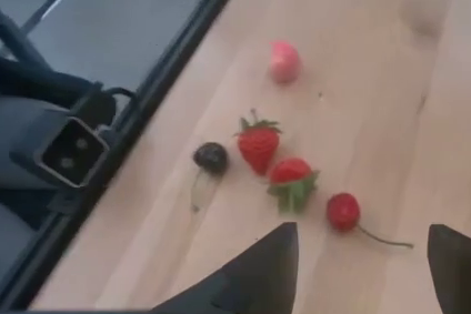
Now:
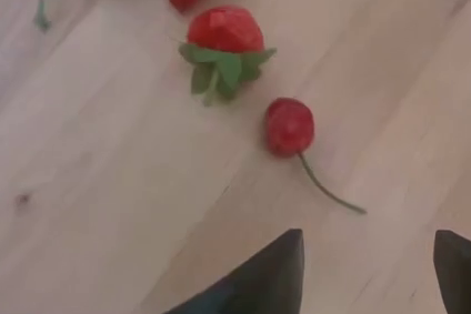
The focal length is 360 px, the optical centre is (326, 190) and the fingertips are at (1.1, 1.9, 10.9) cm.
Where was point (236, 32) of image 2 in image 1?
[294, 169]
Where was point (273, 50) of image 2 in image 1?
[318, 171]
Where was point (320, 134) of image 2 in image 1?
[364, 208]
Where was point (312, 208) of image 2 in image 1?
[377, 256]
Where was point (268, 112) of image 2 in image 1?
[327, 207]
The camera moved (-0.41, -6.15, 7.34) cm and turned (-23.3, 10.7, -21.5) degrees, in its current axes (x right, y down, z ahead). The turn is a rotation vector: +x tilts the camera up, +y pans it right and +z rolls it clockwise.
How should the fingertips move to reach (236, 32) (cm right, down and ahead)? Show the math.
Match in image 1: (294, 169)
Lens distortion: small
With the camera's turn undone = (294, 169) rotated by (23.3, -10.7, 21.5) degrees = (259, -18)
Parallax in y = -18 - 32 = -50 px
Pixels from centre = -18 - 190 = -208 px
Depth = (focal length * move down - pixels from centre * move ahead) / parallax = (360 * (-6.15) - (-208) * 7.34) / (-50) = (-2214 - (-1526.72)) / (-50) = -687.28 / (-50) = 13.7 cm
Right of the camera = (x - centre x) * depth / focal length = (236 - 326) * 13.7 / 360 = -3.4 cm
Down from the camera = (y - centre y) * depth / focal length = (32 - 190) * 13.7 / 360 = -6.0 cm
From the fingertips = (right, down, depth) - fingertips = (-3.4, -6.0, 13.7) - (1.1, 1.9, 10.9) = (-4.5, -7.9, 2.8) cm
Would the fingertips close on that exact spot? no
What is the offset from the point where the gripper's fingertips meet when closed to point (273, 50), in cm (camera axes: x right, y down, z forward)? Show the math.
Match in image 1: (318, 171)
Lens distortion: small
With the camera's turn undone = (318, 171) rotated by (23.3, -10.7, 21.5) degrees = (284, -3)
Parallax in y = -3 - 50 = -53 px
Pixels from centre = -3 - 190 = -193 px
Depth = (focal length * move down - pixels from centre * move ahead) / parallax = (360 * (-6.15) - (-193) * 7.34) / (-53) = (-2214 - (-1416.62)) / (-53) = -797.38 / (-53) = 15.0 cm
Right of the camera = (x - centre x) * depth / focal length = (273 - 326) * 15.0 / 360 = -2.2 cm
Down from the camera = (y - centre y) * depth / focal length = (50 - 190) * 15.0 / 360 = -5.8 cm
From the fingertips = (right, down, depth) - fingertips = (-2.2, -5.8, 15.0) - (1.1, 1.9, 10.9) = (-3.3, -7.7, 4.1) cm
Would the fingertips close on that exact spot? no
